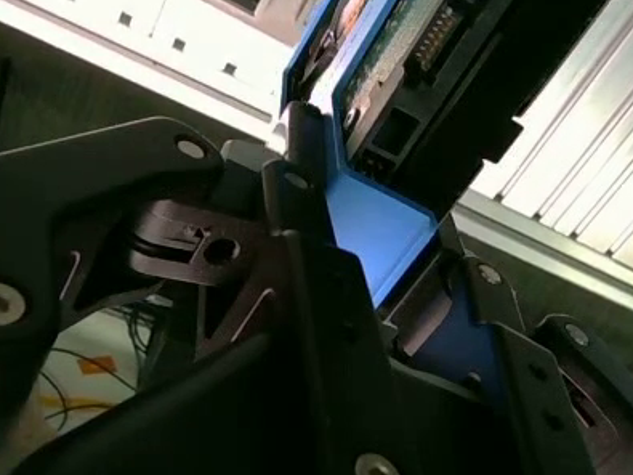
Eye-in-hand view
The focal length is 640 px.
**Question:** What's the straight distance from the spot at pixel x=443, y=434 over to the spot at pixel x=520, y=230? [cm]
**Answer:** About 47.3 cm.

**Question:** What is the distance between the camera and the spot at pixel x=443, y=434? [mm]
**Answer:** About 88 mm.

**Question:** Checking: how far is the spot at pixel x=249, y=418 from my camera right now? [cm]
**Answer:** About 7.4 cm.

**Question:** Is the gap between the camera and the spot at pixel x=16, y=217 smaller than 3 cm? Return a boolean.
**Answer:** False

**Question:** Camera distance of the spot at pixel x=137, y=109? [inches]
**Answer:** About 52.5 in.

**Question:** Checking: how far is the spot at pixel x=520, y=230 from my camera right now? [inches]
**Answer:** About 21.0 in.

